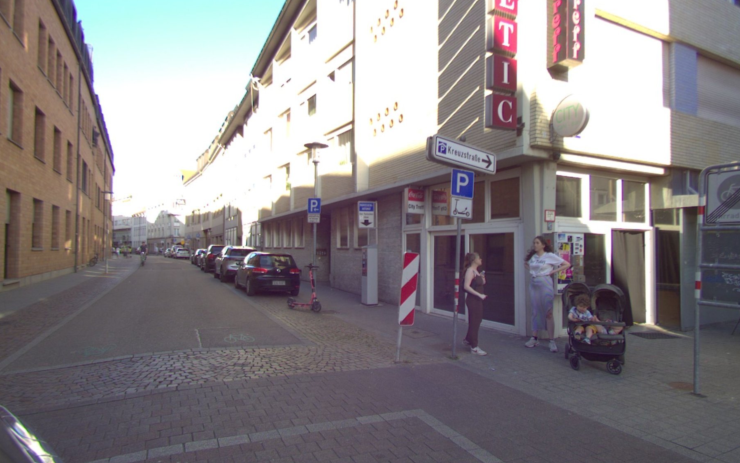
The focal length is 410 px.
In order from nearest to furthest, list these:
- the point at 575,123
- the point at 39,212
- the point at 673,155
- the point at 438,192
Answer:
the point at 575,123
the point at 673,155
the point at 438,192
the point at 39,212

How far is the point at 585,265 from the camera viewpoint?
23.4 ft

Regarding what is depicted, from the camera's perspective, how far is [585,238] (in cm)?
714

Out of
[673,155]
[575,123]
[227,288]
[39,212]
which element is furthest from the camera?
[39,212]

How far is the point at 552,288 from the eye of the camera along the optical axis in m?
6.53

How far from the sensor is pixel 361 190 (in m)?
12.0

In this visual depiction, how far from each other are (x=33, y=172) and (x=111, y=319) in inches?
489

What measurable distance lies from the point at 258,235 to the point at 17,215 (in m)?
13.7

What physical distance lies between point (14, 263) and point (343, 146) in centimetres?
1304

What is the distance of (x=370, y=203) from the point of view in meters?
11.7

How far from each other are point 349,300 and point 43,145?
1594cm

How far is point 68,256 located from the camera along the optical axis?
74.2ft

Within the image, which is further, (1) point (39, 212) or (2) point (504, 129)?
(1) point (39, 212)

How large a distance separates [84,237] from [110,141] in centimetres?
2825

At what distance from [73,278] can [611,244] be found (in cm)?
2273

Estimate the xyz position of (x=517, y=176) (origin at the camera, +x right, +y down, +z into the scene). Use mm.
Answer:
(2847, -1044, 8079)

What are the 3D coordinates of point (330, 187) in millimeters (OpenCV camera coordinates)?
(-1462, -1598, 15214)

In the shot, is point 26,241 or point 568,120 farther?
point 26,241

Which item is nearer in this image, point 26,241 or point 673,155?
point 673,155

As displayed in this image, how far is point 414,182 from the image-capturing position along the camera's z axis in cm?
992

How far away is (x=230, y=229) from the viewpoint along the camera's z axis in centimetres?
3764

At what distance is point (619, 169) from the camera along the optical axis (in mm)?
8322

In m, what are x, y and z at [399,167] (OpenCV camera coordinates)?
(0.79, -1.68, 11.01)
